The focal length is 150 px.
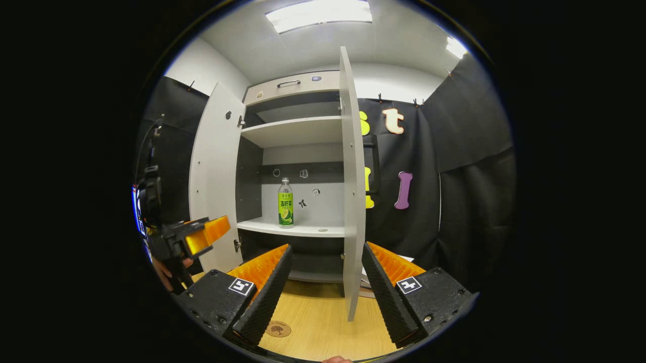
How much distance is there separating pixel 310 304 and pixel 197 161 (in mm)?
710

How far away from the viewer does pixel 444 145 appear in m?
0.812

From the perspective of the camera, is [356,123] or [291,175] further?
[291,175]

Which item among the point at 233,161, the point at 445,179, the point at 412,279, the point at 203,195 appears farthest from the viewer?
the point at 445,179

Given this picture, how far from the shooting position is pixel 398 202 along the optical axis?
95.3 centimetres

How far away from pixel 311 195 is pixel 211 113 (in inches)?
27.43

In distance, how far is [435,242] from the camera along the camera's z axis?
89.9 cm

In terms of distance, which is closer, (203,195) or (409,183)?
(203,195)

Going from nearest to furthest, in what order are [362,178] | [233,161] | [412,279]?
1. [412,279]
2. [362,178]
3. [233,161]

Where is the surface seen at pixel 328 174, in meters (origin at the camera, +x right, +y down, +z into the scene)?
(0.026, -0.115, 0.815)

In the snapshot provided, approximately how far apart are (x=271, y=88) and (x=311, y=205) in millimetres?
754

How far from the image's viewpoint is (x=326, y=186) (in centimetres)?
81.7

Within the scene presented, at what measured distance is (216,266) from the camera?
438 millimetres

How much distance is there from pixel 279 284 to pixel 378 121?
1.209m

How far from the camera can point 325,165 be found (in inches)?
32.15

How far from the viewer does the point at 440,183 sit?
89.0 cm

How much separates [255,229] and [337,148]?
616 millimetres

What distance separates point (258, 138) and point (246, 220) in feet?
1.572

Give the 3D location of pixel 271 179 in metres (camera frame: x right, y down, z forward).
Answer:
(-0.309, -0.094, 0.869)

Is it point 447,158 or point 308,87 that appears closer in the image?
point 308,87

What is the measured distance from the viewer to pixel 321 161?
0.820 m

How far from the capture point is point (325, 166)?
2.680 feet

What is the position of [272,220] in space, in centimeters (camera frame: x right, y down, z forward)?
(-26.5, 15.7, 76.3)
